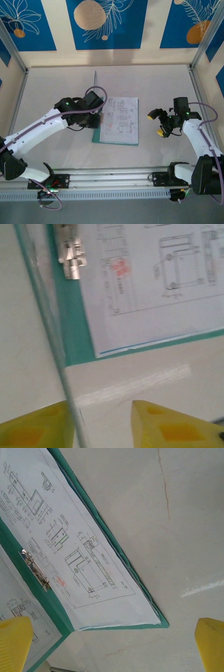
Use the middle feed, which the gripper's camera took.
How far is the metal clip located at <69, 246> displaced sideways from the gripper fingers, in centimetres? 3.9 cm left
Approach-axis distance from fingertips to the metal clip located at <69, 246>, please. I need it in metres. about 0.213 m
